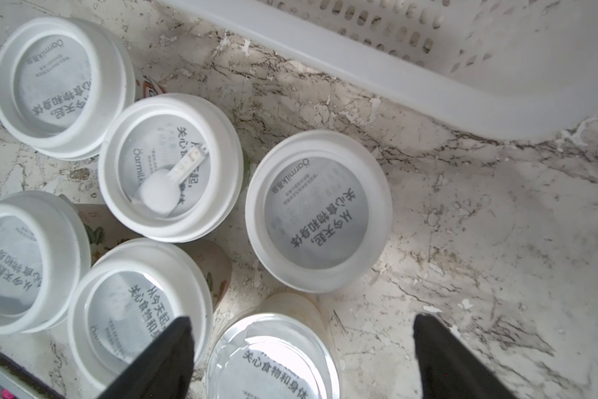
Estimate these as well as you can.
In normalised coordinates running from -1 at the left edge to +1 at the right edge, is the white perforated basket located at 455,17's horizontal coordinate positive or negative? Positive.
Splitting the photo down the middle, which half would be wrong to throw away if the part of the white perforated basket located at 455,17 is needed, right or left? Right.
